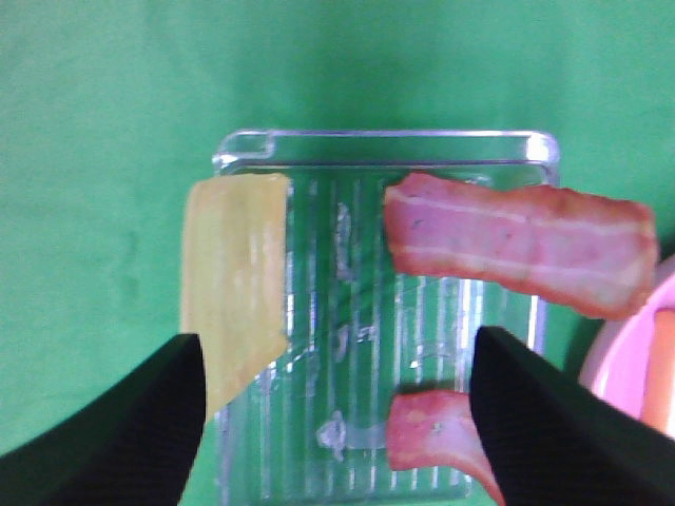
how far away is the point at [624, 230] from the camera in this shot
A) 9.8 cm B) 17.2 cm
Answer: B)
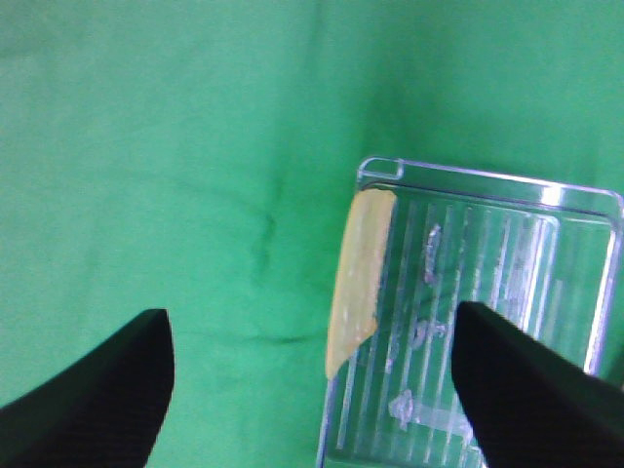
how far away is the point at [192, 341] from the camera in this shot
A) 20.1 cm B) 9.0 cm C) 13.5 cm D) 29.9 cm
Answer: D)
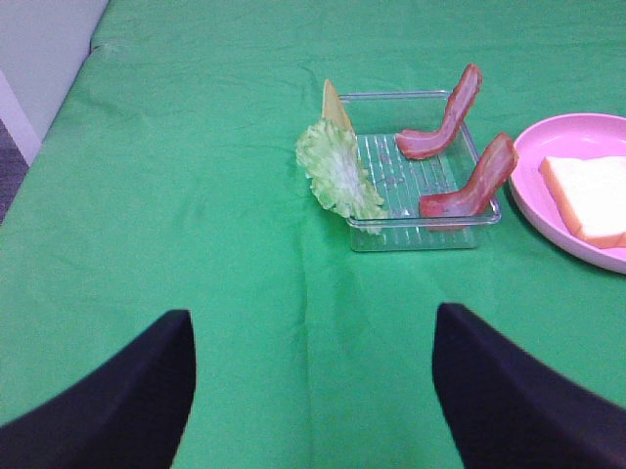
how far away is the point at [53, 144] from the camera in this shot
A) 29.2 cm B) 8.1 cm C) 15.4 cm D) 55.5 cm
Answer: D)
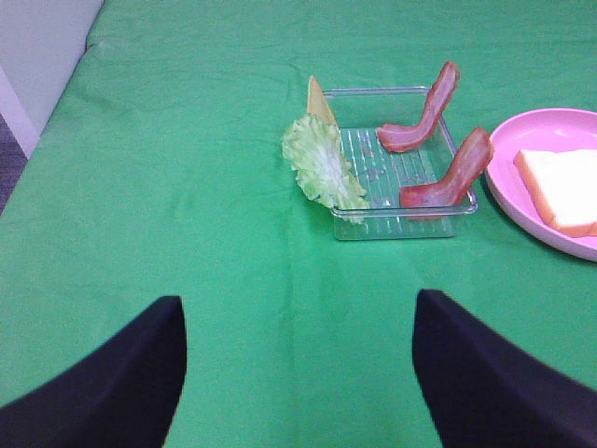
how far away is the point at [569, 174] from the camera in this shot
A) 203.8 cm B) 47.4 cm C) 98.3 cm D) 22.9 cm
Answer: B)
